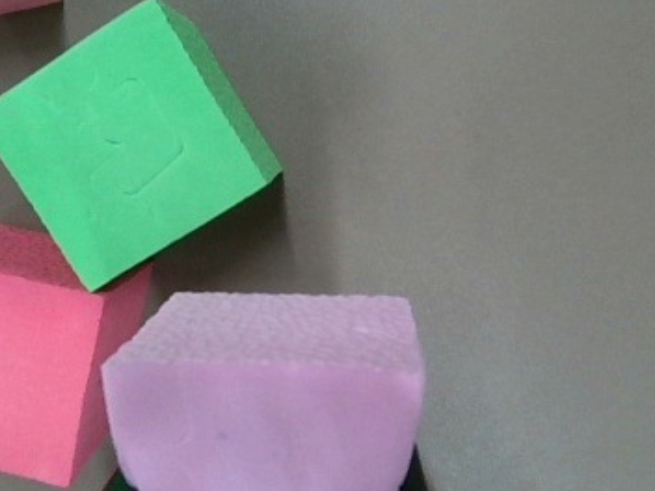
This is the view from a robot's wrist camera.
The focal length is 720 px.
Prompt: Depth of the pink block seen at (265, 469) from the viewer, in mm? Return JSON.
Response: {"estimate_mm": 134}

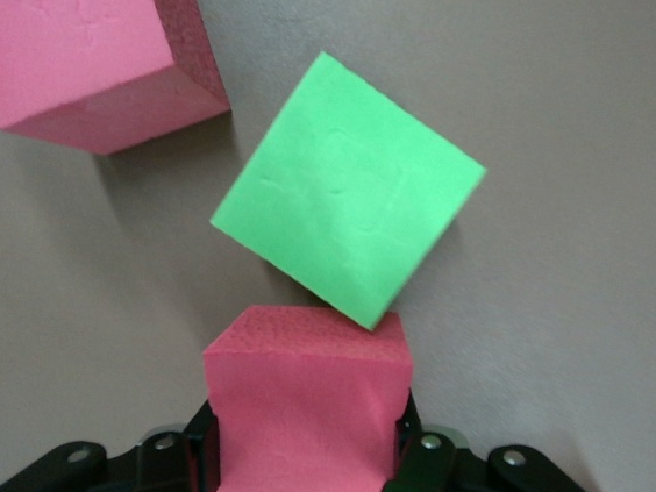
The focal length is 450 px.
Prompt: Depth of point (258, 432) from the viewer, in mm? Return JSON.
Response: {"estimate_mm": 127}

